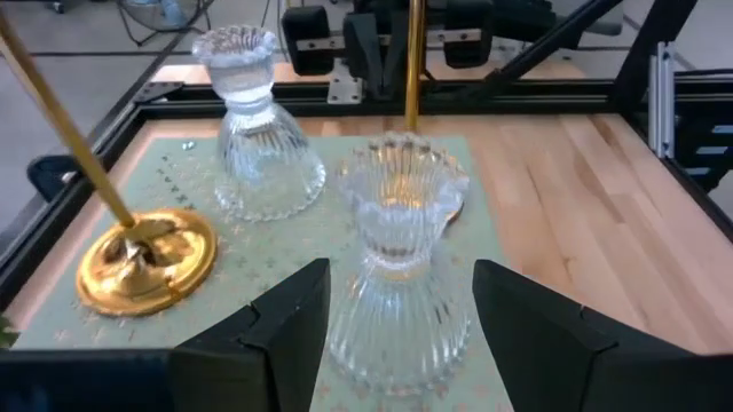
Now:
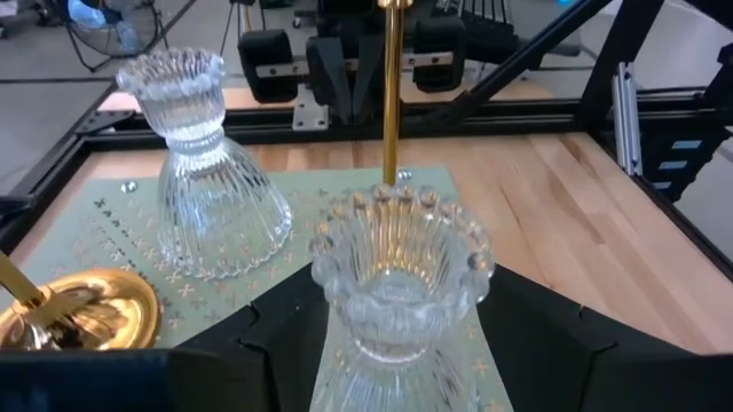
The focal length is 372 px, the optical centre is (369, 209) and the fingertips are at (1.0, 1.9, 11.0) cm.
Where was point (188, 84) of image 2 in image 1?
[247, 54]
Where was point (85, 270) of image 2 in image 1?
[157, 210]
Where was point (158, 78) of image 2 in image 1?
[223, 49]
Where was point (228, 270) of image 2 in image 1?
[271, 215]
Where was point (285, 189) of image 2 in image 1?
[320, 151]
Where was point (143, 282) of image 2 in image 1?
[204, 220]
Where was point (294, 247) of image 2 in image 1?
[327, 200]
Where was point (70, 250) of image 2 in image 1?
[143, 193]
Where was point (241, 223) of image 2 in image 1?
[284, 177]
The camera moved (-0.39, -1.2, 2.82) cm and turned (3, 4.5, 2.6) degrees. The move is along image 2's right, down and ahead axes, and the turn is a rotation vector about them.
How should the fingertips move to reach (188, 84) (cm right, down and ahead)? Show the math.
Match in image 1: (247, 54)
Lens distortion: small
Without the rotation = (247, 54) rotated by (-3, -4.5, -2.6) degrees = (210, 79)
Parallax in x = 210 - 188 = 22 px
Pixels from centre = 210 - 369 = -159 px
Depth = (focal length * move right - pixels from centre * move ahead) / parallax = (372 * (-0.39) - (-159) * 2.82) / 22 = (-145.08 - (-448.38)) / 22 = 303.3 / 22 = 13.8 cm
Right of the camera = (x - centre x) * depth / focal length = (188 - 369) * 13.8 / 372 = -6.7 cm
Down from the camera = (y - centre y) * depth / focal length = (84 - 209) * 13.8 / 372 = -4.6 cm
From the fingertips = (right, down, depth) - fingertips = (-6.7, -4.6, 13.8) - (1.0, 1.9, 11.0) = (-7.7, -6.5, 2.8) cm
Would the fingertips close on that exact spot? no
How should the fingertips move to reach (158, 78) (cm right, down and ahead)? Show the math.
Match in image 1: (223, 49)
Lens distortion: small
Without the rotation = (223, 49) rotated by (-3, -4.5, -2.6) degrees = (185, 74)
Parallax in x = 185 - 158 = 27 px
Pixels from centre = 185 - 369 = -184 px
Depth = (focal length * move right - pixels from centre * move ahead) / parallax = (372 * (-0.39) - (-184) * 2.82) / 27 = (-145.08 - (-518.88)) / 27 = 373.8 / 27 = 13.8 cm
Right of the camera ~ -7.9 cm
Down from the camera ~ -5.0 cm
From the fingertips = (right, down, depth) - fingertips = (-7.9, -5.0, 13.8) - (1.0, 1.9, 11.0) = (-8.9, -6.9, 2.8) cm
Would the fingertips close on that exact spot? no
